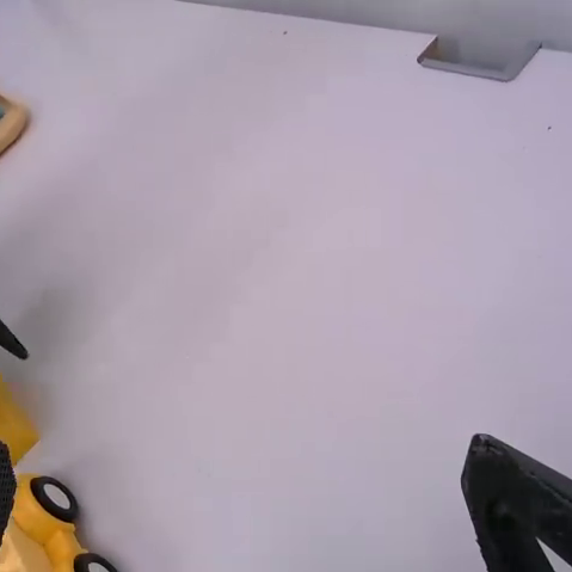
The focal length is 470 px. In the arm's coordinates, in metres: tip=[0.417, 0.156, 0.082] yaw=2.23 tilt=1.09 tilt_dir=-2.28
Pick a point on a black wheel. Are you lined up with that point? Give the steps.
Black wheel: pixel (53, 494)
Where the gripper would land if it went straight down: (346, 536)
Offset right in the image: about -0.138 m
Offset up in the image: about 0.023 m
Image right, in the arm's axes = (cos(yaw), sin(yaw)) = (cos(2.23), sin(2.23)) = (-0.612, 0.790)
Image up, in the arm's axes = (-sin(yaw), cos(yaw)) = (-0.790, -0.612)
Move = offset right * image right + offset up * image up = -0.138 * (-0.612, 0.790) + 0.023 * (-0.790, -0.612) = (0.066, -0.123) m
New position = tip + move = (0.417, 0.156) + (0.066, -0.123) = (0.483, 0.033) m
Length of the move = sqrt(0.066^2 + (-0.123)^2) = 0.140 m
Lined up (within 0.02 m)? 0.140 >= 0.02, so no
